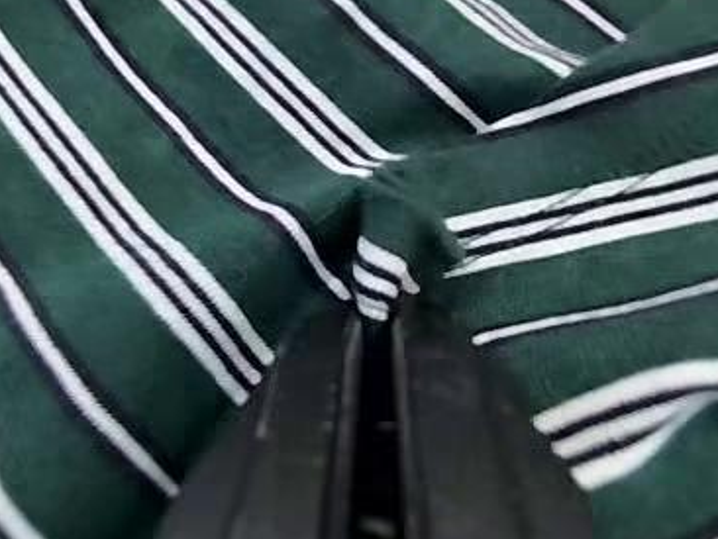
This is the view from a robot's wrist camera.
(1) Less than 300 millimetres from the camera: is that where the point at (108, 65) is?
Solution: Yes
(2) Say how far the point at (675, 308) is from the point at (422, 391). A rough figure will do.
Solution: 45 millimetres
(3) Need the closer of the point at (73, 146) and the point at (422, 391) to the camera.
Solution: I'd say the point at (422, 391).
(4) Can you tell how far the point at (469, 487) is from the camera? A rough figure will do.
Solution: Somewhere near 63 millimetres.
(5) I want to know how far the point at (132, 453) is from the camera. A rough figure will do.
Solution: It's roughly 95 millimetres from the lens.
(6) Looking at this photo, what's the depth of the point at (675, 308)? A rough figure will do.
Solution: It's about 90 millimetres away.
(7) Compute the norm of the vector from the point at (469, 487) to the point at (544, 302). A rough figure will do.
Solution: It comes to 41 millimetres.
